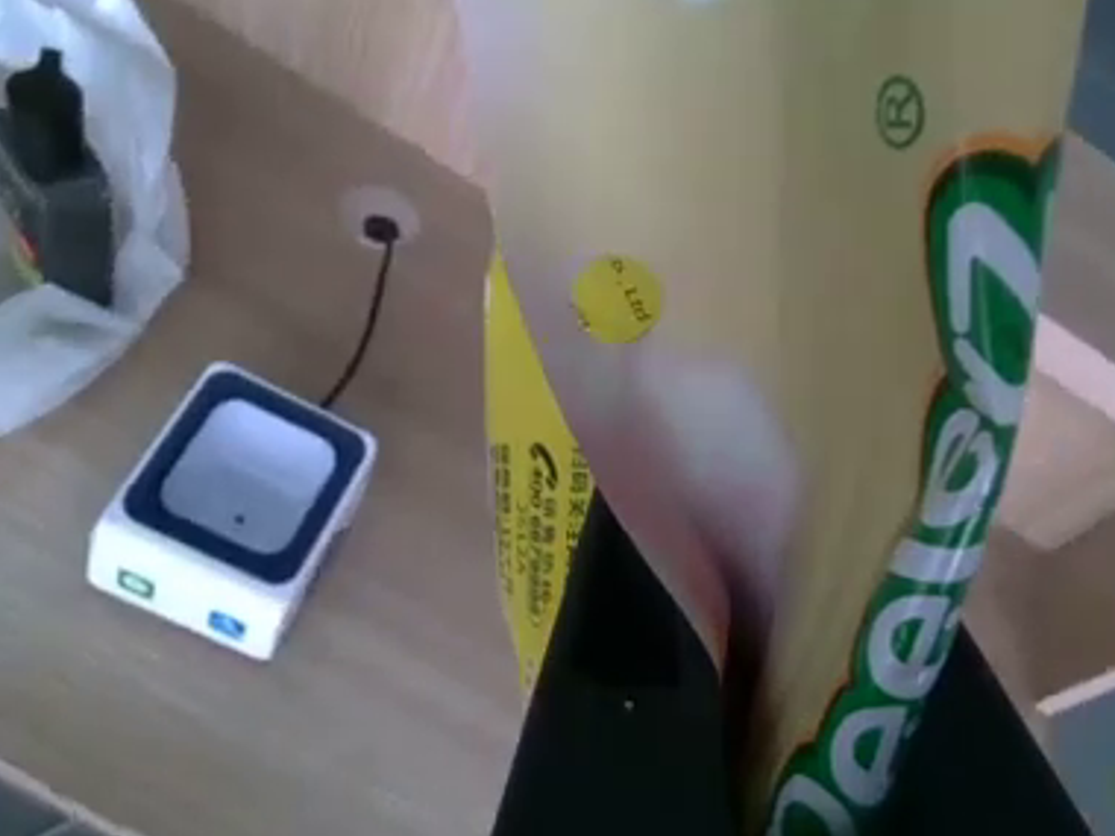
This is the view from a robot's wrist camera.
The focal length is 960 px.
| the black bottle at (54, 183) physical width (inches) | 1.9 |
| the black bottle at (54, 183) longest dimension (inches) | 4.3 |
